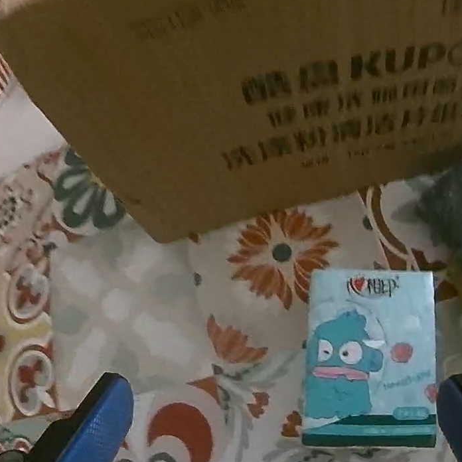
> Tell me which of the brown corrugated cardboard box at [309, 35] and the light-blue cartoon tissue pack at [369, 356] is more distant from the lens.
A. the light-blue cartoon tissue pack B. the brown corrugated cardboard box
A. the light-blue cartoon tissue pack
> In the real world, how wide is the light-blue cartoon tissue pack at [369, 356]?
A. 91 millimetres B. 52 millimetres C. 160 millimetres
B. 52 millimetres
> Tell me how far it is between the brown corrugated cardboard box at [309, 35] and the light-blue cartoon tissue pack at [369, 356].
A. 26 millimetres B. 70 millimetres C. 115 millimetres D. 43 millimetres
C. 115 millimetres
